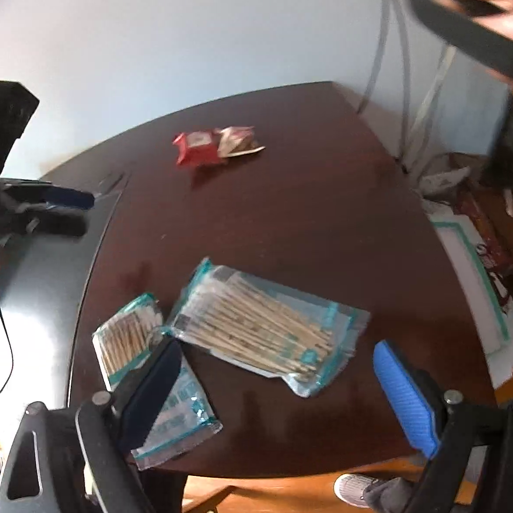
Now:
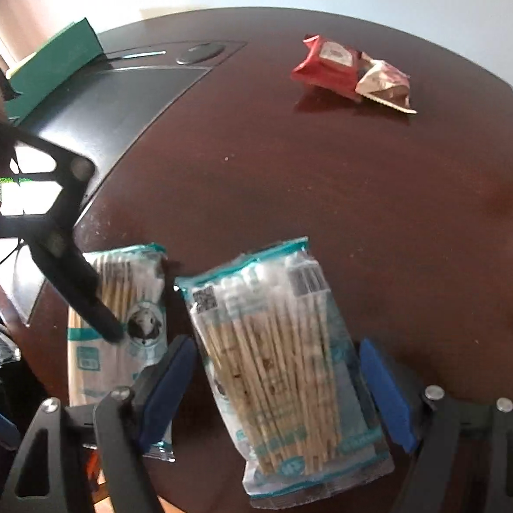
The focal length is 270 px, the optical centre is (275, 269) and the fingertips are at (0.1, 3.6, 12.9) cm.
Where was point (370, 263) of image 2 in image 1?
[275, 254]
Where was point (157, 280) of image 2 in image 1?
[157, 314]
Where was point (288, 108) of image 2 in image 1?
[185, 190]
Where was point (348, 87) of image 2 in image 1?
[214, 157]
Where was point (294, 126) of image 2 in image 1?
[195, 199]
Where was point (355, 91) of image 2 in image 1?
[220, 157]
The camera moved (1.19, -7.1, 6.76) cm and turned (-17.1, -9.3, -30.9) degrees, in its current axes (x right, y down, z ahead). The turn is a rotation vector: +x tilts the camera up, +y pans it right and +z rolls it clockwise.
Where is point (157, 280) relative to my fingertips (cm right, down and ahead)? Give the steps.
Same point in image 1: (157, 314)
Lens distortion: small
Corrected for the turn = (157, 314) rotated by (17.1, 9.3, 30.9) degrees = (217, 182)
Disparity in y = 182 − 280 = -98 px
Pixels from centre = 182 − 269 = -87 px
Depth = (focal length × move down − pixels from centre × move ahead) / disparity = (270 × (-7.1) − (-87) × 6.76) / (-98) = (-1917 − (-588.12)) / (-98) = -1328.88 / (-98) = 13.6 cm
Right of the camera ≈ -6.4 cm
Down from the camera ≈ 0.6 cm
From the fingertips = (right, down, depth) − fingertips = (-6.4, 0.6, 13.6) − (0.1, 3.6, 12.9) = (-6.5, -3.0, 0.7) cm
Between the fingers? no
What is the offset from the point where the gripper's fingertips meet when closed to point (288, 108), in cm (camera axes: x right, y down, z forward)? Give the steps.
Same point in image 1: (185, 190)
Lens distortion: too large to triangulate
Depth by eye ≈ 18.6 cm
Right of the camera ≈ 1.0 cm
Down from the camera ≈ -12.8 cm
From the fingertips = (right, down, depth) − fingertips = (1.0, -12.8, 18.6) − (0.1, 3.6, 12.9) = (0.9, -16.4, 5.7) cm
Between the fingers? no
